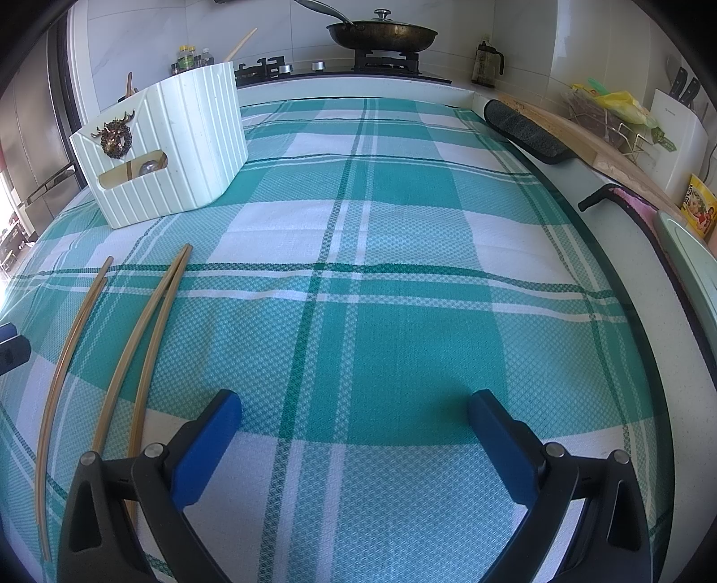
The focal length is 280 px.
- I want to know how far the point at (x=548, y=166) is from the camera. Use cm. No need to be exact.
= 22
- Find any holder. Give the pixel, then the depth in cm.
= (x=165, y=143), 15 centimetres
